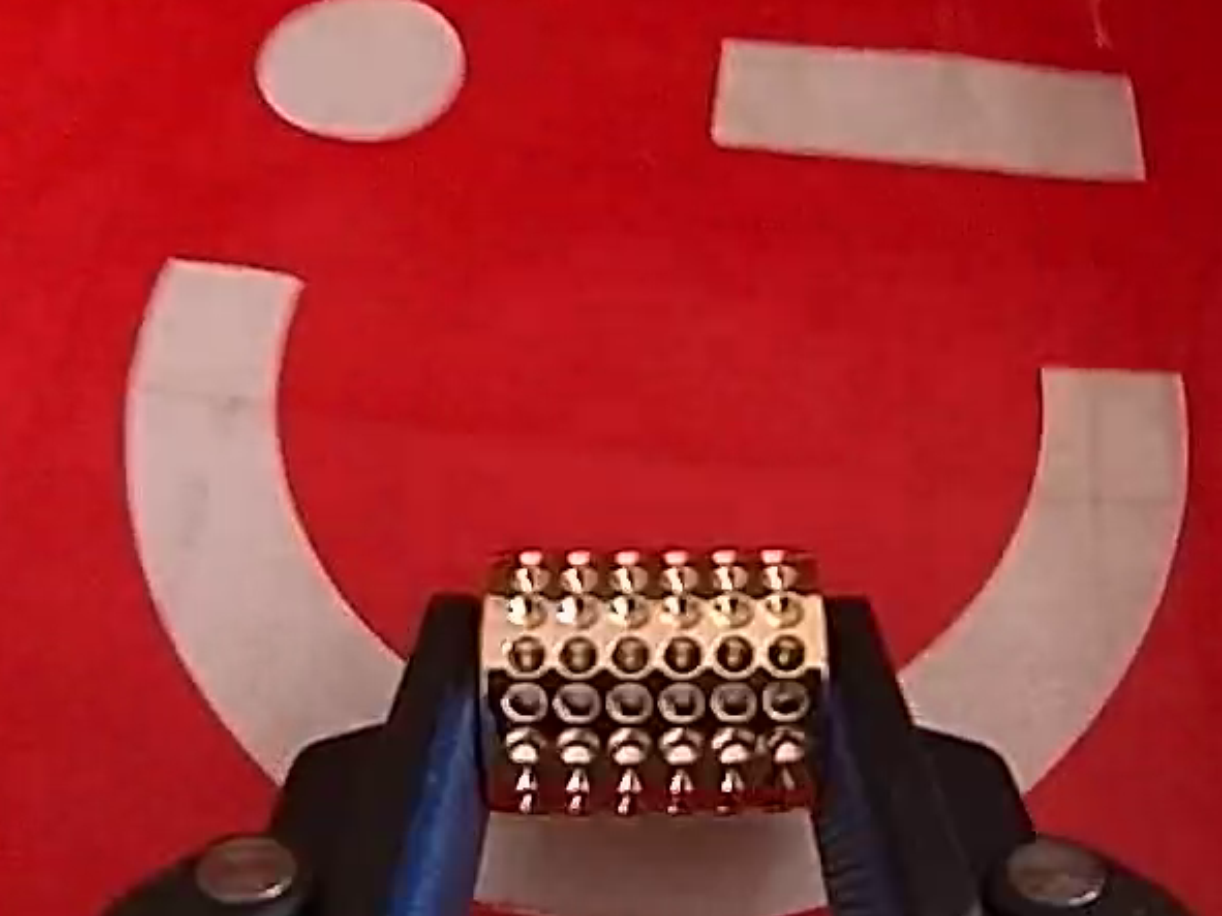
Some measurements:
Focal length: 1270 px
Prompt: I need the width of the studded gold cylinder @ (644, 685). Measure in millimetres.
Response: 29 millimeters

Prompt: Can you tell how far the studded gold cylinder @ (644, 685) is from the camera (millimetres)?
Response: 105 millimeters

